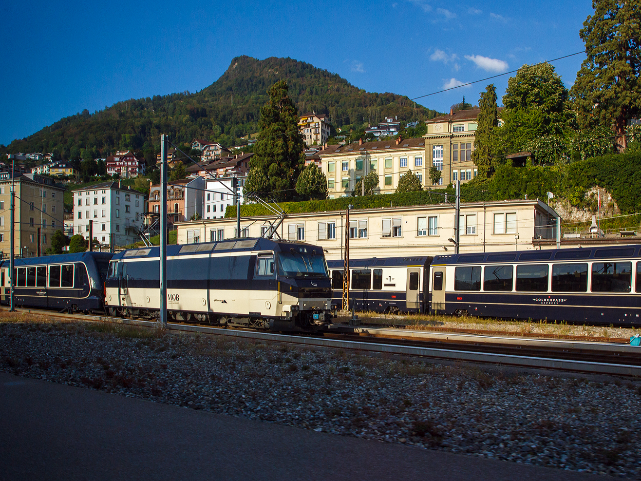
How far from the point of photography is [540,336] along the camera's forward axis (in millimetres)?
18211

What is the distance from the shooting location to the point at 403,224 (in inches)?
1805

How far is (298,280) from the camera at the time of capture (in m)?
17.6

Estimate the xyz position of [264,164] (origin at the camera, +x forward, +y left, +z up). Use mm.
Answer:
(57868, 6498, 8724)

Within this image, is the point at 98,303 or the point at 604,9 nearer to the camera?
the point at 98,303

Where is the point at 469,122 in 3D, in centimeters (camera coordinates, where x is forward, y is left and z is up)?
(7565, -2253, 1787)

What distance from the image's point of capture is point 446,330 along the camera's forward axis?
65.8 feet

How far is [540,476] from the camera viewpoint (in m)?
5.19

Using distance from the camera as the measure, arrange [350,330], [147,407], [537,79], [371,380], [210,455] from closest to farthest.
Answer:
1. [210,455]
2. [147,407]
3. [371,380]
4. [350,330]
5. [537,79]

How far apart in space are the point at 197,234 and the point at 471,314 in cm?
3926

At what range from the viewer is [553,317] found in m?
21.6

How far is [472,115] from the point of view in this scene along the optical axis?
3003 inches

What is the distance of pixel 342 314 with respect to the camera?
27.3 metres

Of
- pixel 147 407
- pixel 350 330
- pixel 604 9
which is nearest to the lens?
pixel 147 407

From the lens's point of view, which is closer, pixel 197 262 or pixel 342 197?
pixel 197 262

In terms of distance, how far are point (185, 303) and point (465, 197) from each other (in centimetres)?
3388

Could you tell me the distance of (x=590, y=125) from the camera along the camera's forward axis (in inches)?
1887

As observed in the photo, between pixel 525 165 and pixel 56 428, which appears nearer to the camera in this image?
pixel 56 428

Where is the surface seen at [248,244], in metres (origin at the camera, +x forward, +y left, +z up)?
(19.12, 2.76, -0.17)

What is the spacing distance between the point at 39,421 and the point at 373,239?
41286 mm

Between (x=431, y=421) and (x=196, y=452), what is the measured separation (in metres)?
3.42

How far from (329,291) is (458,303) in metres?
9.15

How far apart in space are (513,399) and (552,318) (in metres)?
14.6
